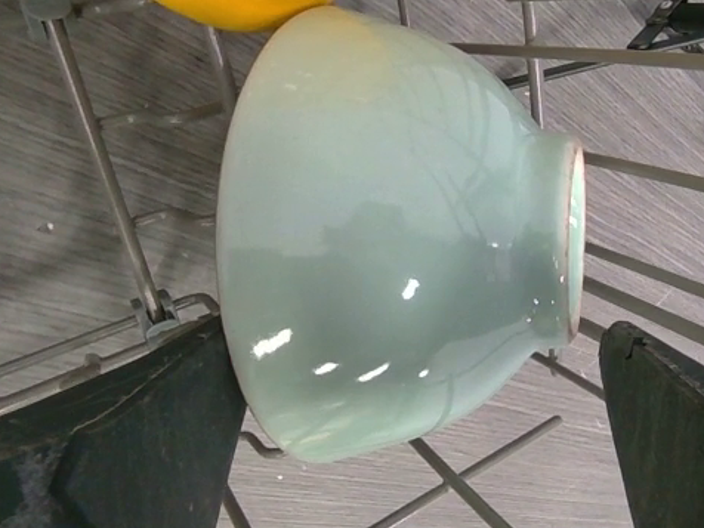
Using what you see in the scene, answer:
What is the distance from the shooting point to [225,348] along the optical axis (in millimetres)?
131

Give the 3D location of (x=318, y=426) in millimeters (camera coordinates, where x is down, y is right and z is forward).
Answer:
(30, -6, 121)

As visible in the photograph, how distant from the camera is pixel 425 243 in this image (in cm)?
11.2

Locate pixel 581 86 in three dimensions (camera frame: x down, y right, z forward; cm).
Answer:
(-9.0, 11.6, 30.8)

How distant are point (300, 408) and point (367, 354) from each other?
0.017 metres

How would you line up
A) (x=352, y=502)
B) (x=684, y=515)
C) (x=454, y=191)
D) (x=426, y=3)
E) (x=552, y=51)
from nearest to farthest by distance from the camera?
(x=684, y=515) < (x=454, y=191) < (x=552, y=51) < (x=426, y=3) < (x=352, y=502)

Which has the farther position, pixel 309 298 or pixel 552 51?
pixel 552 51

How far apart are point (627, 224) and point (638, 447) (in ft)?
0.899

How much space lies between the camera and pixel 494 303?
11.7 cm

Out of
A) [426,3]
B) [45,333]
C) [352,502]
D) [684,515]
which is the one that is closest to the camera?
[684,515]

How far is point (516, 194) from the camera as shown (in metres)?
0.117

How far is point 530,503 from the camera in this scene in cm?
39.9

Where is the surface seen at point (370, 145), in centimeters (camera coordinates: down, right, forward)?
(-2.1, 0.4, 11.3)

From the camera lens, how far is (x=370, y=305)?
0.366 feet

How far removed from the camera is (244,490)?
0.953ft

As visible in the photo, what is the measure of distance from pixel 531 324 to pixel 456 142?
38 millimetres

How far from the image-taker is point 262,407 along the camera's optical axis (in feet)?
0.393

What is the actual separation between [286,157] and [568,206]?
2.11 inches

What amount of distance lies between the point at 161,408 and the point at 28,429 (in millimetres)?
23

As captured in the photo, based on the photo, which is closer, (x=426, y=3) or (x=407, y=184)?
(x=407, y=184)

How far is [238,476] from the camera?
28.7 centimetres

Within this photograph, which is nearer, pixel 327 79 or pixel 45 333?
pixel 327 79
